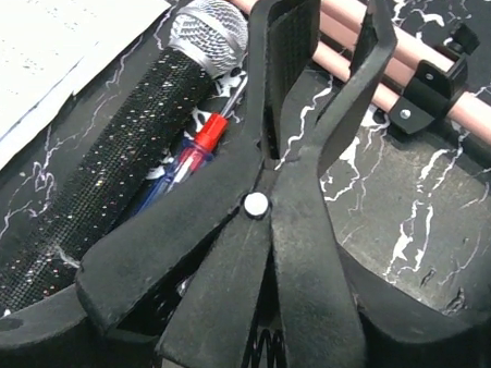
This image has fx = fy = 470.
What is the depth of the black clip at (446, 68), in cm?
27.9
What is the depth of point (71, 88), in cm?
33.9
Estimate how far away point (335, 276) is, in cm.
8.3
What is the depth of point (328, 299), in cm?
8.1
